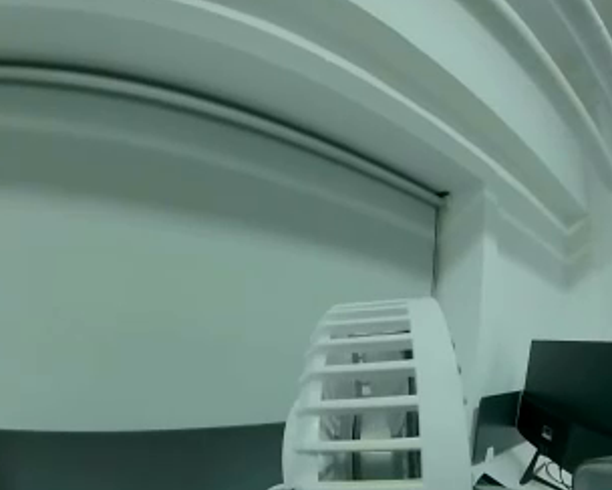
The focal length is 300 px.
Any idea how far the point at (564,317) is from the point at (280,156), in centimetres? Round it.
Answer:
165 cm
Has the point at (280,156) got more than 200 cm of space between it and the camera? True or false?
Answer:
false
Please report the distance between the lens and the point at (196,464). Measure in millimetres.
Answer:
413 mm
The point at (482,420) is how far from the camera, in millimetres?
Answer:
742 mm
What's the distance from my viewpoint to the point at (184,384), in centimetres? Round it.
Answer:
67 cm
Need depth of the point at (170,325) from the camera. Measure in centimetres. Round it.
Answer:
69 cm
